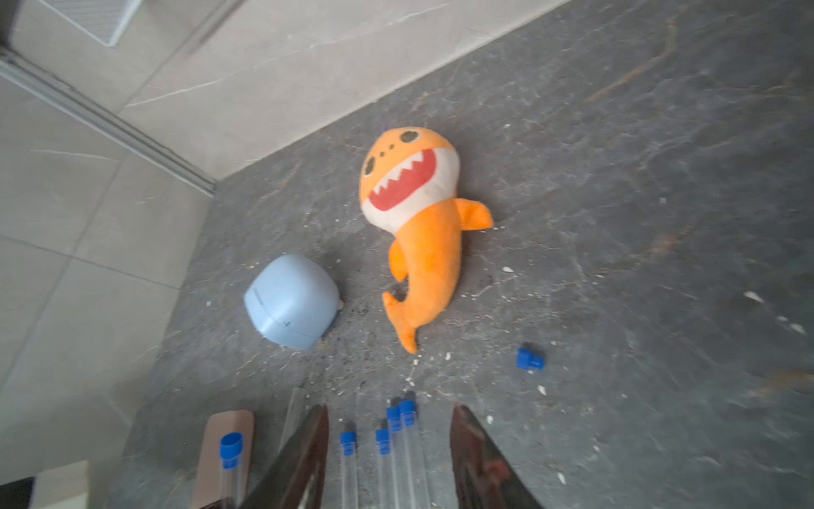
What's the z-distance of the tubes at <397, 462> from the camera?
~27.7 centimetres
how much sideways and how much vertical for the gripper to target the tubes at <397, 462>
Right: 0.4 centimetres and down: 20.5 centimetres
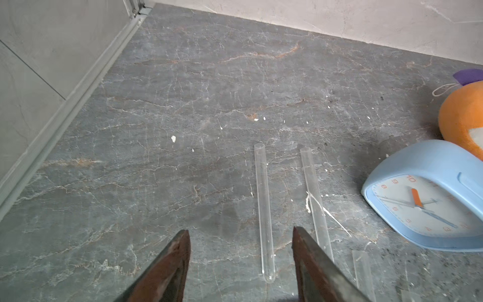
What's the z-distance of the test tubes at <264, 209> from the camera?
~21.3 centimetres
